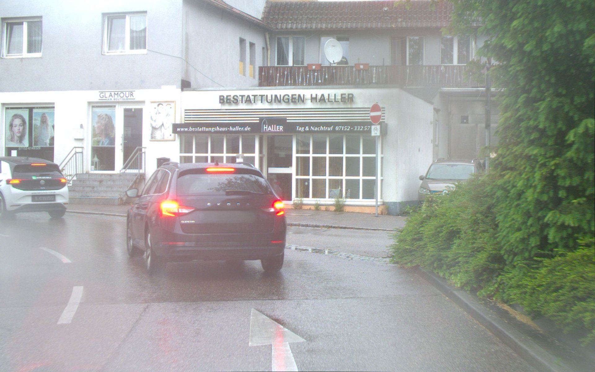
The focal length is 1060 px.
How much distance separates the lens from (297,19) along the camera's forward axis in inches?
1689

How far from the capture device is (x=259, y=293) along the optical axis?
12768 mm

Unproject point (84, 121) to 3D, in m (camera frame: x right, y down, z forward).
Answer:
(-6.99, -1.99, 35.19)

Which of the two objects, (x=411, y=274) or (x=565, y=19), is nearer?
(x=565, y=19)

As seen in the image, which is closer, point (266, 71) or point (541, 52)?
point (541, 52)

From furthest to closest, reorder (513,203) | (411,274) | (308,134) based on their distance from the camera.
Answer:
1. (308,134)
2. (411,274)
3. (513,203)

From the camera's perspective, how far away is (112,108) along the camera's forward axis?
35050 millimetres

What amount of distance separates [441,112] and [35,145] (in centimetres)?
1433

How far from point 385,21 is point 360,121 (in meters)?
11.5

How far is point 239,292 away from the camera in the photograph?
12753 mm

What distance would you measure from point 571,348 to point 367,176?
23.6 meters

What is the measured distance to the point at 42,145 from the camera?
3601 centimetres

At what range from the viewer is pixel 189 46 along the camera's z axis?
34.0 metres

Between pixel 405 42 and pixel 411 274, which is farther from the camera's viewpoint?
pixel 405 42

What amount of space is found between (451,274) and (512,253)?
228cm

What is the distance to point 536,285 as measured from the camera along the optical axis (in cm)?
852

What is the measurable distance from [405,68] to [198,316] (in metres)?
31.7

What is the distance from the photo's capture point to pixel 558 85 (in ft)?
28.3

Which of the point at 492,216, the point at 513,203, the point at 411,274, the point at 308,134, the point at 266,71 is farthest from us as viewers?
the point at 266,71

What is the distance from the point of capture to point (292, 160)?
124 feet

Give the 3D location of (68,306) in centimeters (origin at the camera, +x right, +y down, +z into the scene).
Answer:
(-241, 132, 1129)

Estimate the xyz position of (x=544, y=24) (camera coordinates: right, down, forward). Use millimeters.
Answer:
(1993, -1260, 8513)

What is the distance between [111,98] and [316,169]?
769 cm
